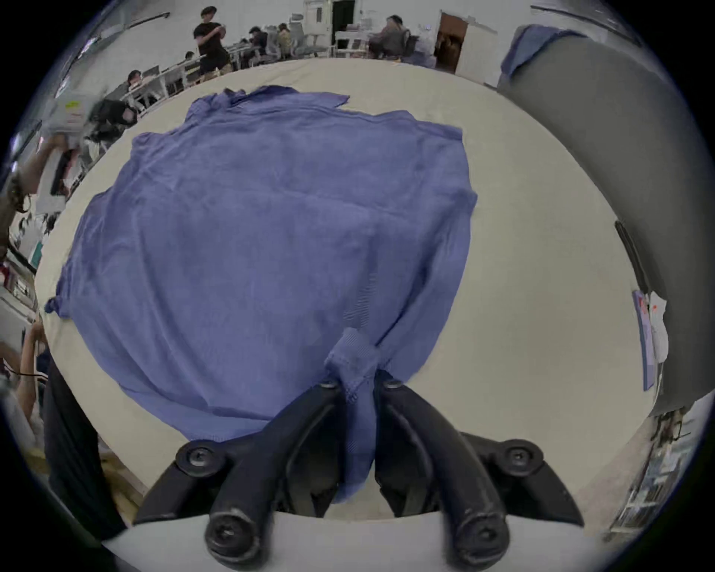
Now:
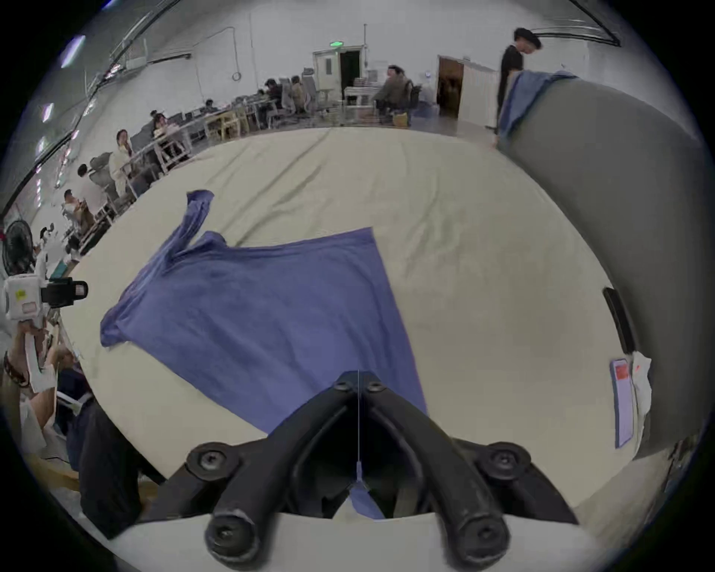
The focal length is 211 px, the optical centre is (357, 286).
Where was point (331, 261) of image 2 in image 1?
[315, 128]
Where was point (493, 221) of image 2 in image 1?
[501, 129]
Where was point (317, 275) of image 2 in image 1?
[296, 138]
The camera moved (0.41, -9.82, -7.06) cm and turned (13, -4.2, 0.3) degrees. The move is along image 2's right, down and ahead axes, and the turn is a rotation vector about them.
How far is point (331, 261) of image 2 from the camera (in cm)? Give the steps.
Same point in image 1: (315, 128)
Lens distortion: too large to triangulate
Depth: about 31.0 cm
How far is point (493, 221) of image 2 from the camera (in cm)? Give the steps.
Same point in image 1: (501, 129)
Lens distortion: too large to triangulate
Depth: about 38.5 cm
